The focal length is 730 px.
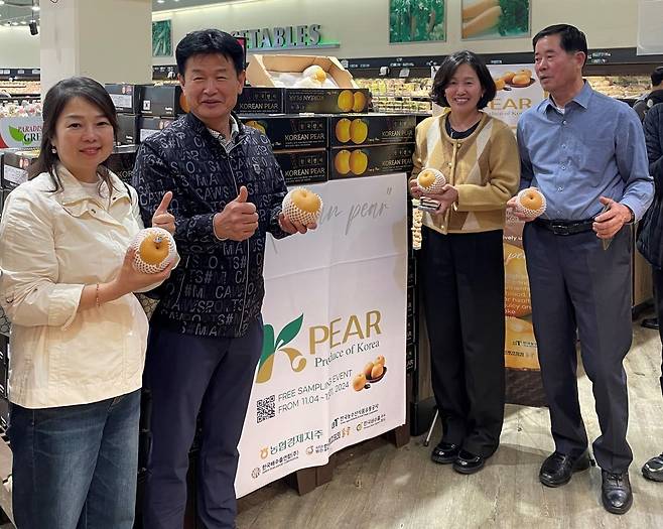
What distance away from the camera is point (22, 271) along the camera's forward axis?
5.24 feet

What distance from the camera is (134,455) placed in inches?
73.5

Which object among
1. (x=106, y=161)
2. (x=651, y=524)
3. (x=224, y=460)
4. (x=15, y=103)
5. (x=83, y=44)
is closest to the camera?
(x=106, y=161)

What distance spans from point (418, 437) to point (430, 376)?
303mm

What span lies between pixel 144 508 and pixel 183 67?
131cm

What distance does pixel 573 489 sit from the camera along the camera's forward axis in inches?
120

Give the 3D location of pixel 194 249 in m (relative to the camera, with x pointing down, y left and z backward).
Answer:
(-0.04, 0.37, -1.97)

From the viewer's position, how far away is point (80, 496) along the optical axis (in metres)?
1.73

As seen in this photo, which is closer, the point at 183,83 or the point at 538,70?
the point at 183,83

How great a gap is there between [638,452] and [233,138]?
2495mm

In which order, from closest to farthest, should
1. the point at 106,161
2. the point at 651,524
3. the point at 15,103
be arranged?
the point at 106,161 < the point at 651,524 < the point at 15,103

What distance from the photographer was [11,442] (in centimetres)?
171

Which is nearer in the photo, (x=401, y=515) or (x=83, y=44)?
(x=401, y=515)

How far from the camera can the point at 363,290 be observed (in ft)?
10.1

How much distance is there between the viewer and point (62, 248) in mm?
1637

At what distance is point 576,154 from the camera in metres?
2.81

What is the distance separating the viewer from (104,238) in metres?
1.69

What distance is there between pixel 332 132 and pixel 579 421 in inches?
64.4

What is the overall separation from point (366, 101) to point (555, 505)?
6.11 ft

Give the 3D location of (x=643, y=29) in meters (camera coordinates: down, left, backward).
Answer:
(-1.45, -1.93, -4.51)

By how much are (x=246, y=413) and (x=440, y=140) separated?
4.57ft

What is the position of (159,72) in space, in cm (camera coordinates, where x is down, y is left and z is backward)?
(-379, 339, -1438)

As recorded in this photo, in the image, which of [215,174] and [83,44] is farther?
[83,44]
